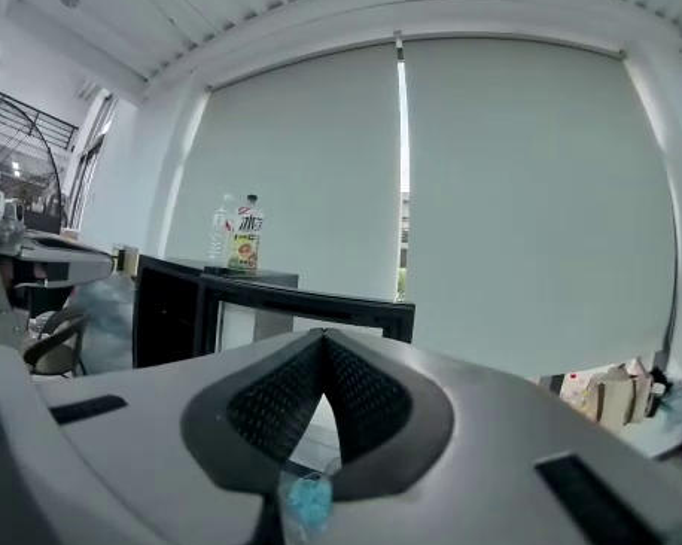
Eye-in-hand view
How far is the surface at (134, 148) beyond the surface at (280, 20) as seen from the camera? 23.7 inches
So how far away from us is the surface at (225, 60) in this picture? 48.7 inches
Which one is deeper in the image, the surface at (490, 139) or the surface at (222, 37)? the surface at (222, 37)
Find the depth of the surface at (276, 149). 49.1 inches
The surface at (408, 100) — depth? 39.3 inches
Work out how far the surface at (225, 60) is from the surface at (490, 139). 83.2 inches
